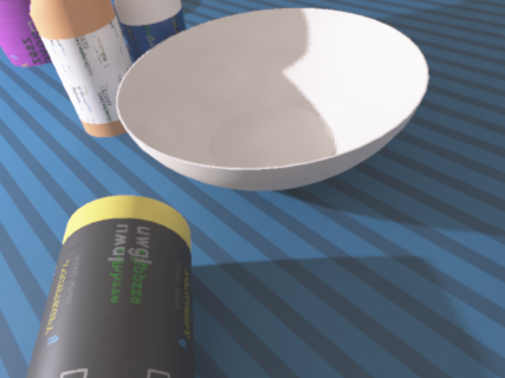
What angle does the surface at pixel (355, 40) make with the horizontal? approx. 61 deg
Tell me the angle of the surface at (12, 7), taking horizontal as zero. approx. 90 deg
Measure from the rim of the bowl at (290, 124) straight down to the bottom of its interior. approx. 63 mm
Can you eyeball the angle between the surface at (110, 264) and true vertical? approx. 80 deg
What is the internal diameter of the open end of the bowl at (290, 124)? approx. 199 mm
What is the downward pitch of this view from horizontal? approx. 45 deg
